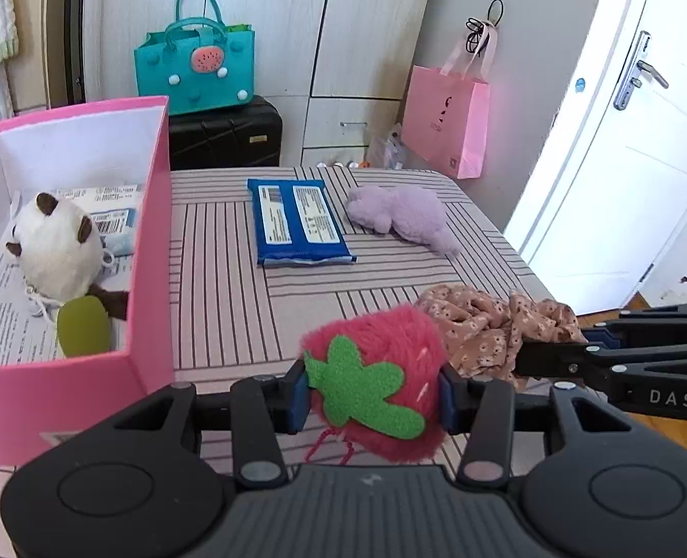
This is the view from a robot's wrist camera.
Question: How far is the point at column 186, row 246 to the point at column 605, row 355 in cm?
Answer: 32.3

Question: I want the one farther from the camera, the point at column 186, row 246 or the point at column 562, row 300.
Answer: point at column 562, row 300

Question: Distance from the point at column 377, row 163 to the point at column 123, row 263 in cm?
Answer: 112.2

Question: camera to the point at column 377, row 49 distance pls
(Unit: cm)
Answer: 106.4

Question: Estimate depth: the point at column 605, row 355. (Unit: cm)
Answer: 14.5

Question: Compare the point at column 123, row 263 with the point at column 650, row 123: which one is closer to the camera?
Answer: point at column 123, row 263

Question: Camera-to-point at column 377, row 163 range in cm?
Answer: 129.0

